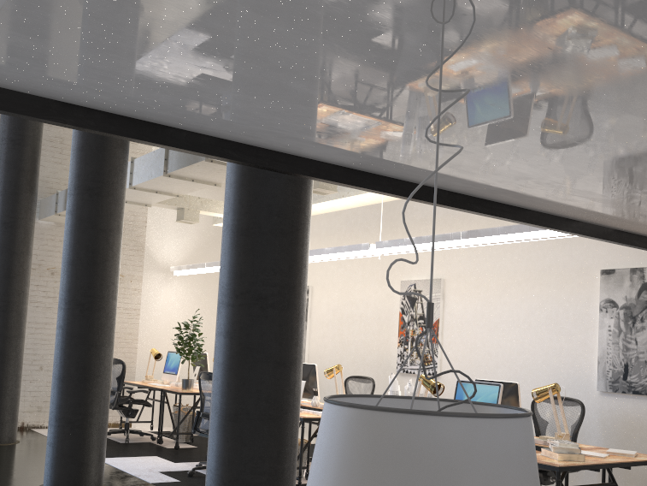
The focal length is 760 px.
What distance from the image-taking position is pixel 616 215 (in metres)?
4.50

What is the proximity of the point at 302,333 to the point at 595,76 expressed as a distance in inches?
97.5

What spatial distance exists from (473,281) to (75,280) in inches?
178

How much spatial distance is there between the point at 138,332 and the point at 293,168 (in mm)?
8828

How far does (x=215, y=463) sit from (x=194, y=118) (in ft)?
6.88

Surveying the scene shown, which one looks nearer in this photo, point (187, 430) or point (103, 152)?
point (103, 152)

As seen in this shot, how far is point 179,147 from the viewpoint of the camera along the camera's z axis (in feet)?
10.4

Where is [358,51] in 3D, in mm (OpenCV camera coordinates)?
(102, -559, 2264)

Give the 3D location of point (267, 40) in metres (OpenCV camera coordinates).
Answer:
(-0.16, -0.58, 2.22)

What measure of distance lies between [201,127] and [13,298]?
279 inches

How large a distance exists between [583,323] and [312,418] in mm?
2876

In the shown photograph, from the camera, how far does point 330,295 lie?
1111cm

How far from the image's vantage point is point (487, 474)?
104 cm

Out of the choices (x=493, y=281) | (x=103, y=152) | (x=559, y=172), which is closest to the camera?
(x=559, y=172)

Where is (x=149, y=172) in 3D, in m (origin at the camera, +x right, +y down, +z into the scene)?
(-1.78, -0.72, 7.76)

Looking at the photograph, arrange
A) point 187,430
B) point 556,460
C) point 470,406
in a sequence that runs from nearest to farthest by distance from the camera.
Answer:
point 470,406, point 556,460, point 187,430

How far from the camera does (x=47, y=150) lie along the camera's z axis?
11.1 meters

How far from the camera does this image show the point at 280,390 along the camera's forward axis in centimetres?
422

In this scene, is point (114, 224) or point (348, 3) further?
point (114, 224)

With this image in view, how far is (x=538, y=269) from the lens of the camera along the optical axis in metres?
8.18

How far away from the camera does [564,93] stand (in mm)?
2526

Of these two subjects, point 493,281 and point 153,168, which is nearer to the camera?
point 153,168

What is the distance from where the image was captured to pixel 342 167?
3.66 meters
